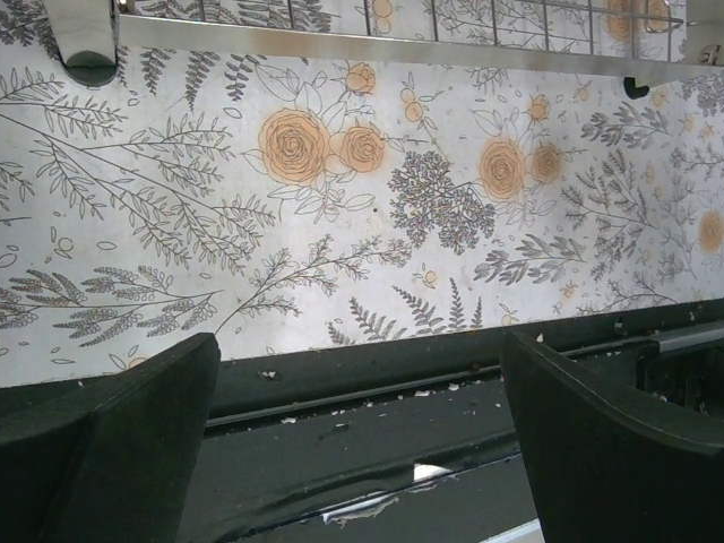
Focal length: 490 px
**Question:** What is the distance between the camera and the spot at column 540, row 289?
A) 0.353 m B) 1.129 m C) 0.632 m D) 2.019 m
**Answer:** A

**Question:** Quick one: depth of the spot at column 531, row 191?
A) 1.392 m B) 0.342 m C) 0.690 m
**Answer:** B

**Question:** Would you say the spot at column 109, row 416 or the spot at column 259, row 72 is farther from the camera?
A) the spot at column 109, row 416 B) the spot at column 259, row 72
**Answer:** B

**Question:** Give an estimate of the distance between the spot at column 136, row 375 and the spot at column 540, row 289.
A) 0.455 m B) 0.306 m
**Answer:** B

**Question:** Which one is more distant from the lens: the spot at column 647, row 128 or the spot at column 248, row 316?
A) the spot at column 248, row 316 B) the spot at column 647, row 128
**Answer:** B

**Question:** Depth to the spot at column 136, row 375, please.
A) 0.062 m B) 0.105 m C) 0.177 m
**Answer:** B

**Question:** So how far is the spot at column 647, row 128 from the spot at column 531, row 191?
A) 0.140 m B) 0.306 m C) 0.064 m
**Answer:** A

